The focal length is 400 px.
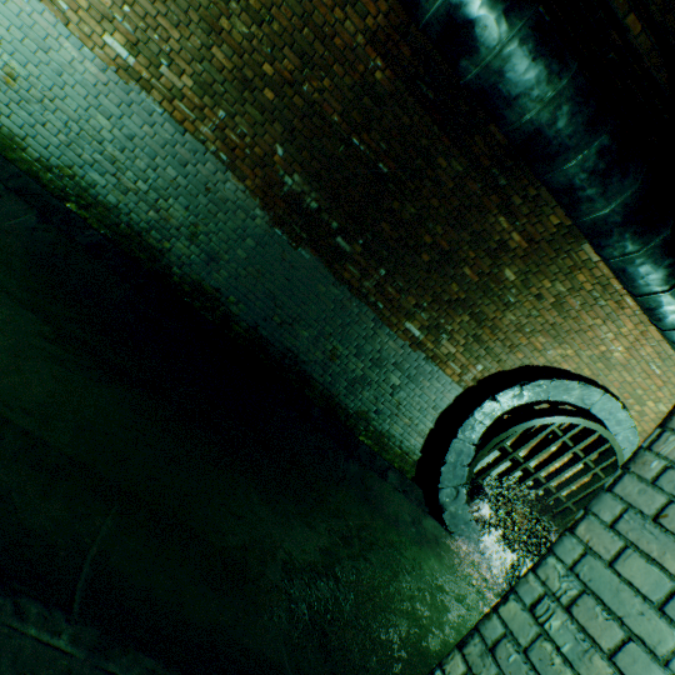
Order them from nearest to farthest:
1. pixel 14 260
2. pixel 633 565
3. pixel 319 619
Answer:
pixel 633 565
pixel 319 619
pixel 14 260

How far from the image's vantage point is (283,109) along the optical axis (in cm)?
497

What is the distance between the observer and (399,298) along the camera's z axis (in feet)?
19.2

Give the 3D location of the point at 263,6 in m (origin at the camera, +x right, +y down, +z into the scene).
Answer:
(-0.82, -3.61, 4.50)

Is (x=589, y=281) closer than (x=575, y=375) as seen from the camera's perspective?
Yes

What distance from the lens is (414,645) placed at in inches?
149

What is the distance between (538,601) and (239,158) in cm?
526

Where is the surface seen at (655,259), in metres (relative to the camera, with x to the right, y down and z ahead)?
(2.69, -0.65, 3.51)

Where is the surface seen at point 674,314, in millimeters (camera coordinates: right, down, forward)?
(3077, -202, 3769)

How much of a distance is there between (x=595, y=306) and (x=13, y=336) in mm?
6629

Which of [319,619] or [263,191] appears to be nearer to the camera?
[319,619]

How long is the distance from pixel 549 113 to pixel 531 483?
19.9 feet

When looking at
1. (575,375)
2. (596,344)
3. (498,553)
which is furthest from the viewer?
(498,553)

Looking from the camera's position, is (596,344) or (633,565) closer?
(633,565)

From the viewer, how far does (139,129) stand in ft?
15.9

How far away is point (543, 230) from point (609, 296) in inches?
51.9

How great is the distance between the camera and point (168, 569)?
2.17 meters

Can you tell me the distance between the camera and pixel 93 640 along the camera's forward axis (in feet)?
4.22

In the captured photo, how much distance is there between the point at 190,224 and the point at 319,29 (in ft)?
8.64

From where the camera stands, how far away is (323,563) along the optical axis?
12.5 ft

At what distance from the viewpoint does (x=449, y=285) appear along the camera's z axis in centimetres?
585

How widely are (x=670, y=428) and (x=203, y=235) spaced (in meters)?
5.07

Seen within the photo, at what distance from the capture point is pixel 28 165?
469cm
